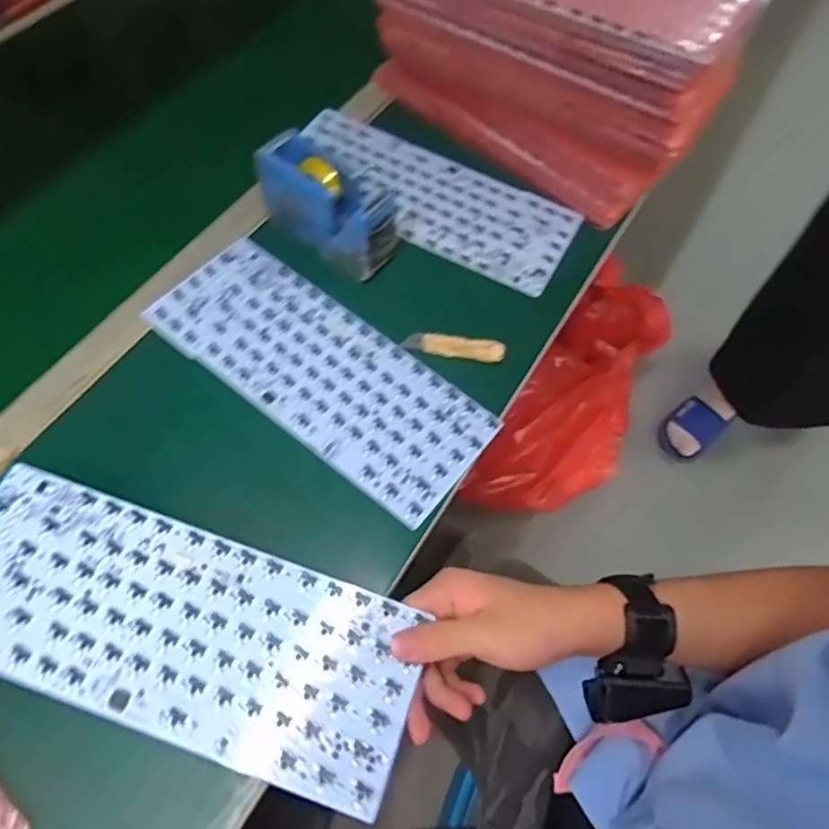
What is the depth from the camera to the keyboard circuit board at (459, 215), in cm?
64.0
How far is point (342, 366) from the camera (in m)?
0.533
